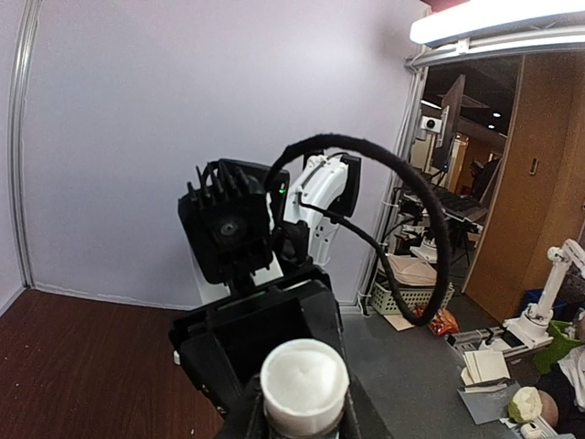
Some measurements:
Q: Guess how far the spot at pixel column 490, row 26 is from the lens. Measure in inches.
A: ~15.2 in
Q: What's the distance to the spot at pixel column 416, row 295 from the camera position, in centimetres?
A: ~87.1 cm
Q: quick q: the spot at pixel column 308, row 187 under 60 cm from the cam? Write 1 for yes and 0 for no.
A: 1
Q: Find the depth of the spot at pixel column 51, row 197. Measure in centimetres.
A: ~61.6 cm
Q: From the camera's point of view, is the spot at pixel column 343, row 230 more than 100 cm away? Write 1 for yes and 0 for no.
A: 0
